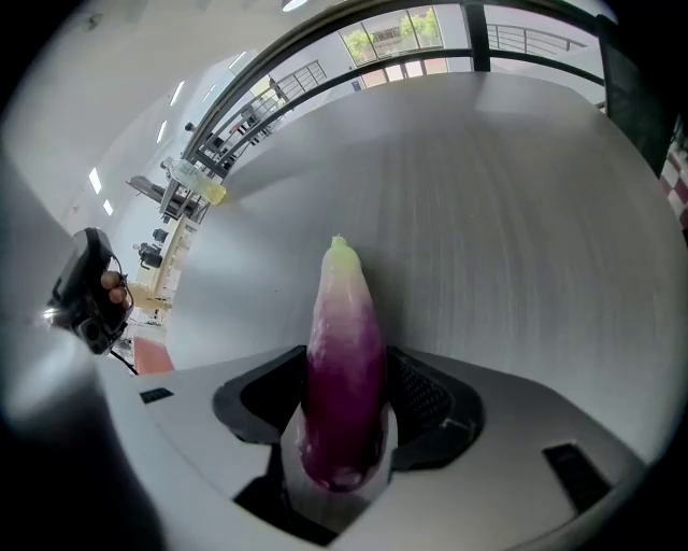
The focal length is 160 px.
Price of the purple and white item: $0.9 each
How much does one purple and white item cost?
One purple and white item costs $0.9.
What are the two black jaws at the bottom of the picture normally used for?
Gripping objects
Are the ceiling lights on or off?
On
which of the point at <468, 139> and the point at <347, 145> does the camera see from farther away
The point at <347, 145>, I'd say.
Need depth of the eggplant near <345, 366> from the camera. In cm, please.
Approximately 7.1 centimetres.
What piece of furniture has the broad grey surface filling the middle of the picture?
Table
